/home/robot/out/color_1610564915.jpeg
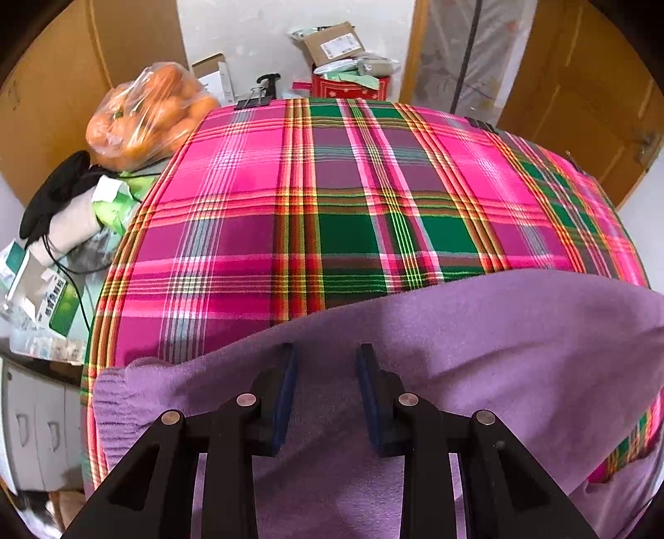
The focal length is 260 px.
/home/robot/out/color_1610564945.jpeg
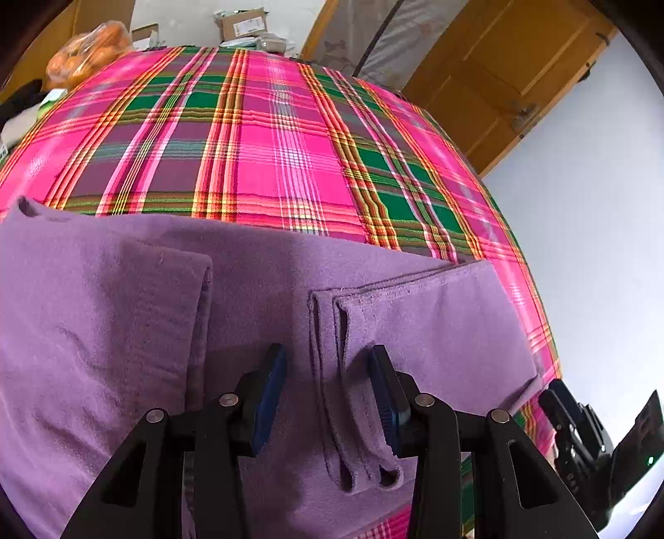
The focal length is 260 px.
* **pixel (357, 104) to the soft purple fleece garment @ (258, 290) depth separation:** 22 cm
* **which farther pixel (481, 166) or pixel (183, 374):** pixel (481, 166)
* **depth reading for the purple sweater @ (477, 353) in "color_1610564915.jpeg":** 12 cm
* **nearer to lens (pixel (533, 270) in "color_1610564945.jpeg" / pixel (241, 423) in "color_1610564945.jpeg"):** pixel (241, 423) in "color_1610564945.jpeg"
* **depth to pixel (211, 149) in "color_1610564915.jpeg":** 22 cm
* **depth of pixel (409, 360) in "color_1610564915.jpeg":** 12 cm
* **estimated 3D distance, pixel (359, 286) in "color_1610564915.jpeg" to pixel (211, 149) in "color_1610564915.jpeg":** 21 cm
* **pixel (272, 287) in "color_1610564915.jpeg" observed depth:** 15 cm
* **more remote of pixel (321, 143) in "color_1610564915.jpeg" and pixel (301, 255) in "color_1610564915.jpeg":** pixel (321, 143) in "color_1610564915.jpeg"
